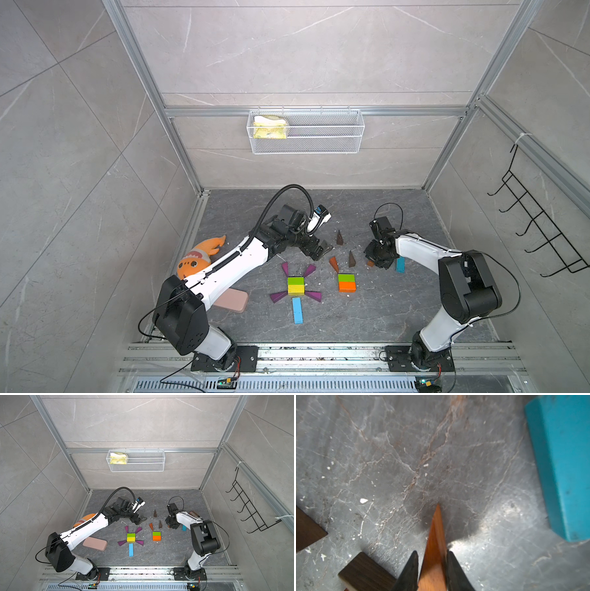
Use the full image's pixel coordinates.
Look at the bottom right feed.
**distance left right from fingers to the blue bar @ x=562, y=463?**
It comes to 76 millimetres right.

